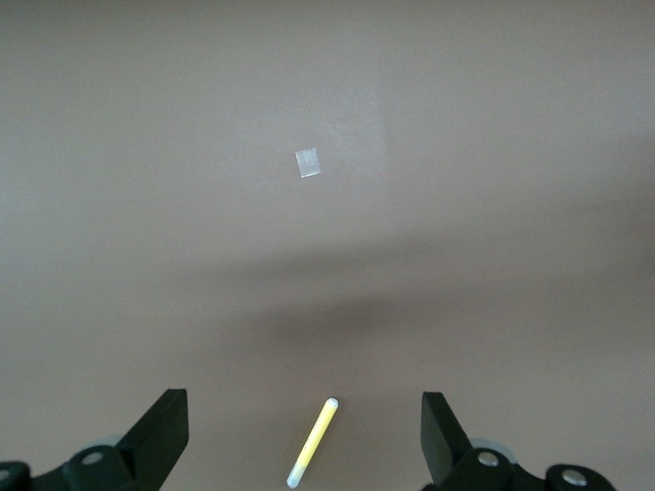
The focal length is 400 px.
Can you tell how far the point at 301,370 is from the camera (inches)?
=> 19.8 in
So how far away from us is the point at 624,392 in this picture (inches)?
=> 20.0 in
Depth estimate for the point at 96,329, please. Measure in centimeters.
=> 49.3 cm
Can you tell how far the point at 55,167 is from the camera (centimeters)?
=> 46.0 cm
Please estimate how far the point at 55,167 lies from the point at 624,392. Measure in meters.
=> 0.757 m
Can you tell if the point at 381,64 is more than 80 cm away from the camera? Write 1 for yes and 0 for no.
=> 0
